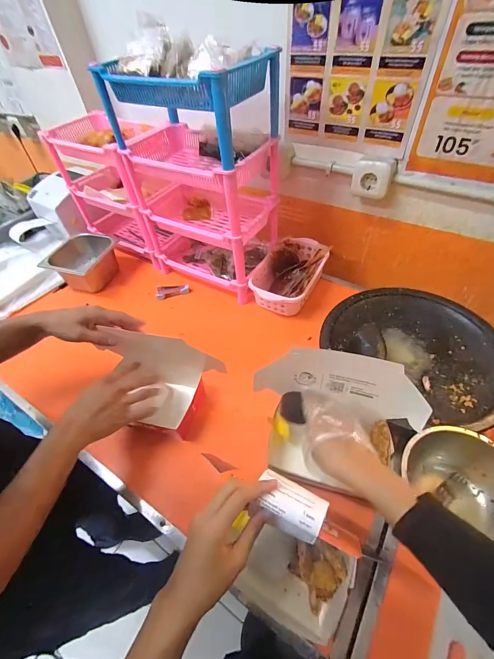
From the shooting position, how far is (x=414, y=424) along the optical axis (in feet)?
1.52

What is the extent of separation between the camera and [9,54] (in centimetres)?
88.3

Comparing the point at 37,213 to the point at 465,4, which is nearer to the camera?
the point at 465,4

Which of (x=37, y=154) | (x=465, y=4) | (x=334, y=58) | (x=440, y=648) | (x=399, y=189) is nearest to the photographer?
(x=440, y=648)

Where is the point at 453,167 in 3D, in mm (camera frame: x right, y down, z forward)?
(419, -329, 602)

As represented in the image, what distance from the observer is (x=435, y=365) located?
23.42 inches

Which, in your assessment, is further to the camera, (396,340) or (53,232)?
(53,232)

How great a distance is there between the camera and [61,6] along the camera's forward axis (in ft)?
2.45

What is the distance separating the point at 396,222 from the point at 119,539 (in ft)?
4.64

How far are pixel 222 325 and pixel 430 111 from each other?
0.61 meters

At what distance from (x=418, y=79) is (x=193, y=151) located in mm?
474

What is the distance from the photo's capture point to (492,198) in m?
0.59

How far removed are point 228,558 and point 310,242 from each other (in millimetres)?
723

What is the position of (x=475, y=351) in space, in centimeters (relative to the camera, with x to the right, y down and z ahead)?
(45.2, 4.4, 58.7)

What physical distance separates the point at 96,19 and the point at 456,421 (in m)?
1.22

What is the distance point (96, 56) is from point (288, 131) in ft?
2.06

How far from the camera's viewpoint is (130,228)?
1029 millimetres

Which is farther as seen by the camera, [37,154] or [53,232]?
[37,154]

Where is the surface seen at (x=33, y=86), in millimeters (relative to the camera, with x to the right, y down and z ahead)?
(-670, -763, 933)

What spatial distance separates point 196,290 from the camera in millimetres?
834

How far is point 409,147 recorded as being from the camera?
621mm

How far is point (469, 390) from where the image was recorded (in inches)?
21.34

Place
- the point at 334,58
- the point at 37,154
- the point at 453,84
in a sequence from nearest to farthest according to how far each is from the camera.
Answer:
the point at 453,84, the point at 334,58, the point at 37,154
